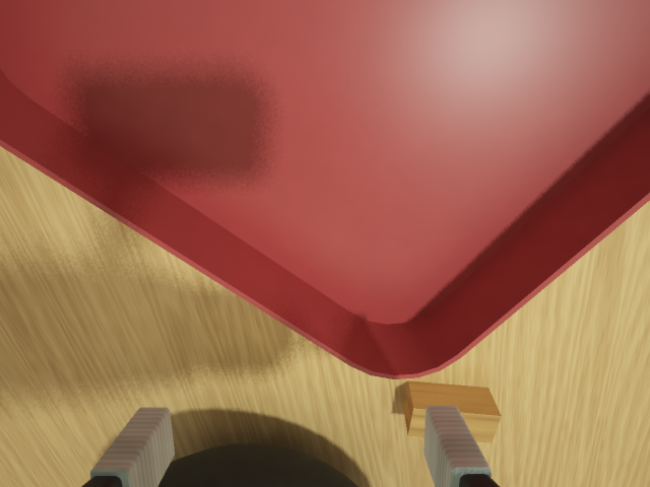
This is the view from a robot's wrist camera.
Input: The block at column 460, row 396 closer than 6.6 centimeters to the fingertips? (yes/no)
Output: No
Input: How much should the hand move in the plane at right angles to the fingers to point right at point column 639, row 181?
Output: Right: 11.5 centimeters / up: 7.8 centimeters
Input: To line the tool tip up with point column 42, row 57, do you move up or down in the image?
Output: Up
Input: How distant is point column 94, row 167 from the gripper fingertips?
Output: 12.5 centimeters
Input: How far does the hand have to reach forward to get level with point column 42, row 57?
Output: 5.6 centimeters
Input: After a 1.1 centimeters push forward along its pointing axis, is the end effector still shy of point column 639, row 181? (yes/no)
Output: Yes
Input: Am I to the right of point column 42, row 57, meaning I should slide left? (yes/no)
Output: Yes
